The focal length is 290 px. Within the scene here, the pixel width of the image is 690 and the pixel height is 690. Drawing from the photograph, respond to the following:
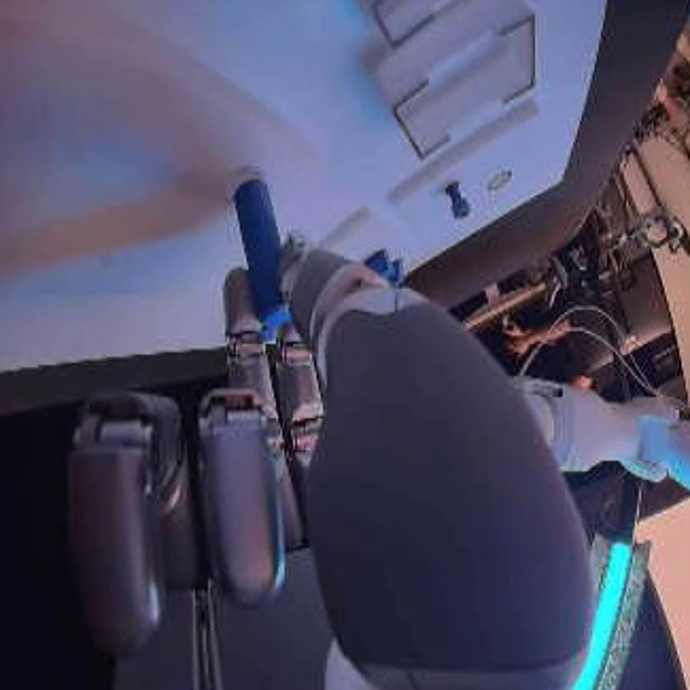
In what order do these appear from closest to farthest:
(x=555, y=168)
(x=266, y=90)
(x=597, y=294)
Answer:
(x=266, y=90) < (x=555, y=168) < (x=597, y=294)

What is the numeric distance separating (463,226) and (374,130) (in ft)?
0.573

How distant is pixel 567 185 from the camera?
265 mm

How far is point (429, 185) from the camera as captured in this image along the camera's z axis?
18.2cm

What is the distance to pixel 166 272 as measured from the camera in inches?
6.13

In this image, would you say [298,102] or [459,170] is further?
[459,170]

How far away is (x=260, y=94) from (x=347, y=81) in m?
0.036

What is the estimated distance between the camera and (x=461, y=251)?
13.96 inches

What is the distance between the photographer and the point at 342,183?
0.528 ft

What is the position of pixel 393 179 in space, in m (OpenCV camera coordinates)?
(0.031, -0.087, 0.175)

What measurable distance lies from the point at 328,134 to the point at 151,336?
0.191m

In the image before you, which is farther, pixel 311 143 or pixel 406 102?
pixel 311 143

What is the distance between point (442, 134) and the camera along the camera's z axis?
12.4 cm

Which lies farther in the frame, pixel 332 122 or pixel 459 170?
pixel 459 170

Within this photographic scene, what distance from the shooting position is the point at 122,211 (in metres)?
0.102

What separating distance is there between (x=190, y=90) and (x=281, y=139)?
4.6 centimetres

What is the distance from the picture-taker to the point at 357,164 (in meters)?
0.152

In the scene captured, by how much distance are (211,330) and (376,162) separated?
19.2 cm

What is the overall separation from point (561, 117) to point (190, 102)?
23.5 cm

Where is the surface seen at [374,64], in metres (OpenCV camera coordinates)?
(0.012, -0.094, 0.099)

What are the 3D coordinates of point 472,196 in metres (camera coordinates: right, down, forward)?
(0.106, -0.102, 0.216)

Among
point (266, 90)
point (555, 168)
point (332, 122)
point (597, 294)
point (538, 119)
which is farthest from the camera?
point (597, 294)

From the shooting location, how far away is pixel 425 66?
0.296 feet
